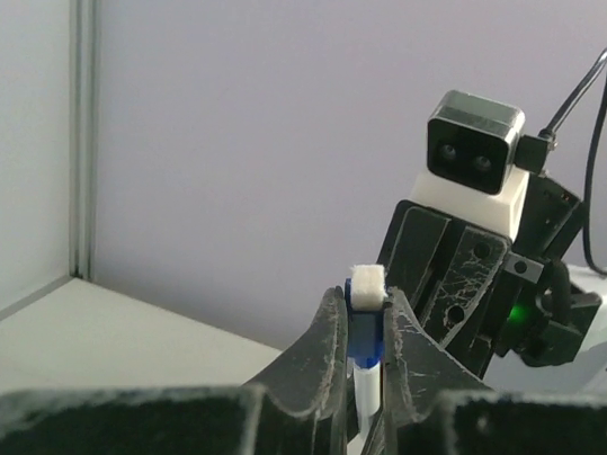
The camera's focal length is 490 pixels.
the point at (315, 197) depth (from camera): 79.2cm
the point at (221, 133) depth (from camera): 80.5cm
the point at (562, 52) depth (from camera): 60.2cm
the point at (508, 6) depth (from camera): 60.5cm
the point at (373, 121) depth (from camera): 71.9cm
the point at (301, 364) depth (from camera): 8.9cm
